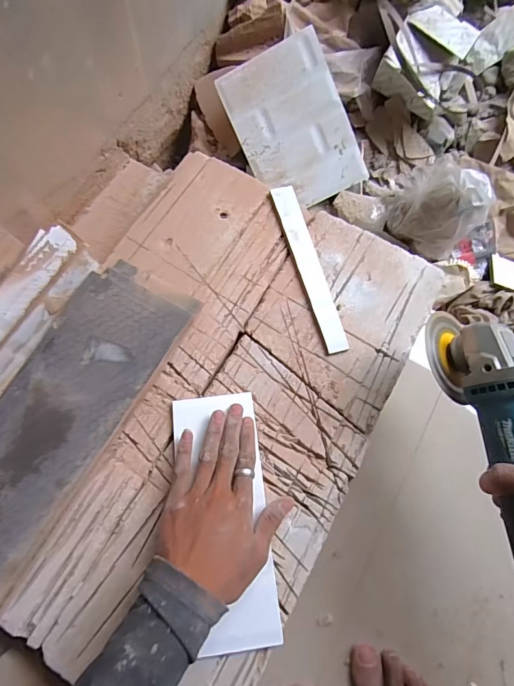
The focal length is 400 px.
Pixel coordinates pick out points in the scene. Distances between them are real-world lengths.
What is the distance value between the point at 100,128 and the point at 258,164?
0.252m

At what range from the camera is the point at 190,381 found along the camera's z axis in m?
0.477

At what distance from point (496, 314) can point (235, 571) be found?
0.554 meters

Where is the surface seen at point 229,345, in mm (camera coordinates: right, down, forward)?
(-34, 4, 494)

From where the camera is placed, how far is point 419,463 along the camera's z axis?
526mm

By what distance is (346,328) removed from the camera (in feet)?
1.664

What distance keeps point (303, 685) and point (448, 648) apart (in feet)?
0.561

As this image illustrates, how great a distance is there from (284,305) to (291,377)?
94mm

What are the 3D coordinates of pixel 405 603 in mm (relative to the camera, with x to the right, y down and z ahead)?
(178, 311, 478)

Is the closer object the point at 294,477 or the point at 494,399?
the point at 494,399

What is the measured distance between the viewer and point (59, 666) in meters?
0.384

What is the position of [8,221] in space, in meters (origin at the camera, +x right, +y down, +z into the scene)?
(-0.317, -0.155, 0.511)

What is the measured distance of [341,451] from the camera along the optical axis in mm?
459

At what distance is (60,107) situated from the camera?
0.490 metres

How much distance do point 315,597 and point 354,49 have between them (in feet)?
2.671

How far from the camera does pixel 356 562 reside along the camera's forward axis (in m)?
0.490

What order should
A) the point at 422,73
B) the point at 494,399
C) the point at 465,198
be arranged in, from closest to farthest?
the point at 494,399, the point at 465,198, the point at 422,73

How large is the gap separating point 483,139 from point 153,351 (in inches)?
25.86

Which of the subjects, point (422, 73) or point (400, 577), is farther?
point (422, 73)

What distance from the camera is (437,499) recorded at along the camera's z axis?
1.698 ft

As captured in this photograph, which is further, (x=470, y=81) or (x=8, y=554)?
(x=470, y=81)

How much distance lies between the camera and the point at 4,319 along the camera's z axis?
0.476 meters

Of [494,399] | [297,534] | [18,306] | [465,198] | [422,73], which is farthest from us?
[422,73]
